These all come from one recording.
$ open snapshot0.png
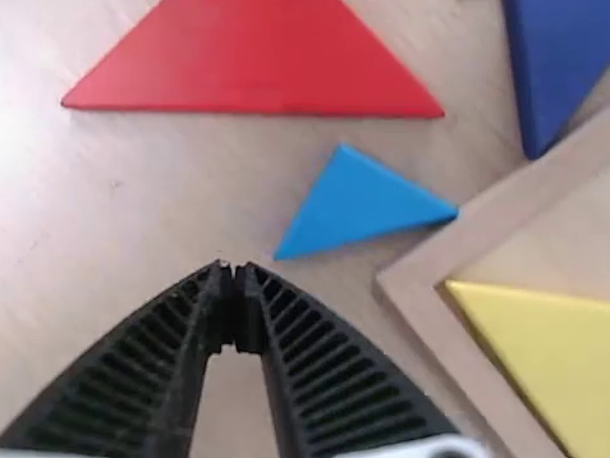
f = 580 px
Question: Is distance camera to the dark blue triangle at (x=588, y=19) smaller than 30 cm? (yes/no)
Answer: Yes.

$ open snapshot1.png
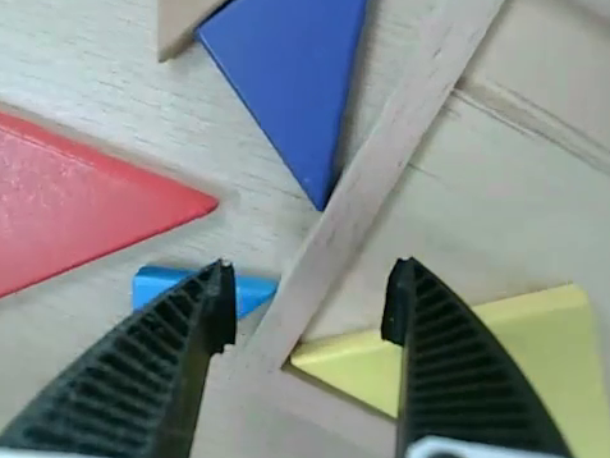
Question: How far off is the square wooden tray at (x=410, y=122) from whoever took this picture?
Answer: 12.7 cm.

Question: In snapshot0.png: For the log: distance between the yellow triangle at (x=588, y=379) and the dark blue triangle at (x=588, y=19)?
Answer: 8.8 cm.

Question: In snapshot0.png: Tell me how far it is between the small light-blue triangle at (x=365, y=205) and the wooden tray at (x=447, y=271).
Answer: 2.7 cm.

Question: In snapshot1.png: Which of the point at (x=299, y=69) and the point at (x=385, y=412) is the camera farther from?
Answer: The point at (x=385, y=412).

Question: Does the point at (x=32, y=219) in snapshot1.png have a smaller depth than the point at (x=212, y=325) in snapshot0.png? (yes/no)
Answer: No.

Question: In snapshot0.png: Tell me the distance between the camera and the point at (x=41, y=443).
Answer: 8.2 cm.

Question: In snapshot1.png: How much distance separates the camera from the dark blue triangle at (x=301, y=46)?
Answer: 12.3 cm.

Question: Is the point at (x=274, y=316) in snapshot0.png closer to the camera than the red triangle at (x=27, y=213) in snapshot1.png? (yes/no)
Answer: Yes.

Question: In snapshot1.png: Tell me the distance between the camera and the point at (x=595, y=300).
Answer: 14.3 cm.

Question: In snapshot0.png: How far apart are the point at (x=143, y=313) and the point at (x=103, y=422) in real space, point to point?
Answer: 2.5 cm.

